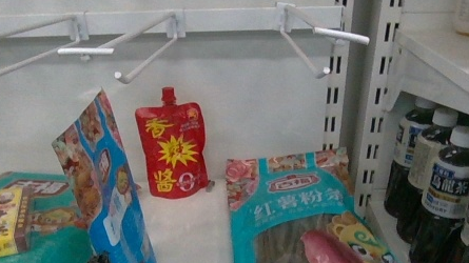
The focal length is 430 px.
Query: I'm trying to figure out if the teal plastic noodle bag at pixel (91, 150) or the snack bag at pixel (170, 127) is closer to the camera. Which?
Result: The teal plastic noodle bag is closest.
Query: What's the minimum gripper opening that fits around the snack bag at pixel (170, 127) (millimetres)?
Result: It measures about 95 millimetres.
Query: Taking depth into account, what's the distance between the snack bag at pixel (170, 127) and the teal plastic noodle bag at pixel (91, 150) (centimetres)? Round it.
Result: I'd say 24 centimetres.
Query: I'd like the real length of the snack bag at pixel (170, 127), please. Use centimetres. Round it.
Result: It's 18 centimetres long.
